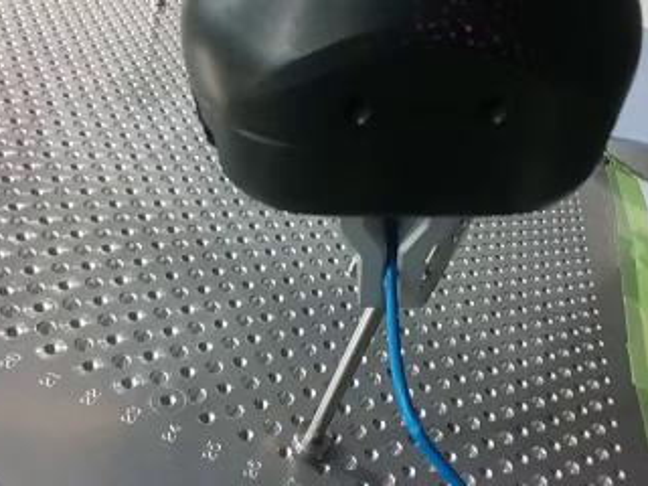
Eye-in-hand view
Prompt: What's the depth to the spot at pixel 616,418?
Response: 381 mm

Prompt: Guess how far the spot at pixel 146,213 is from the lens.
Response: 400 mm

Prompt: Quick one: depth of the spot at pixel 636,138?
Response: 764 mm

Prompt: Find the distance between the spot at pixel 169,21 and the camera.
Response: 684 mm

Prompt: How far does the spot at pixel 549,359 lie from the point of view of this shot?
Response: 407 mm

Prompt: Estimate how far from the lens the spot at pixel 235,199 is.
Response: 446 mm

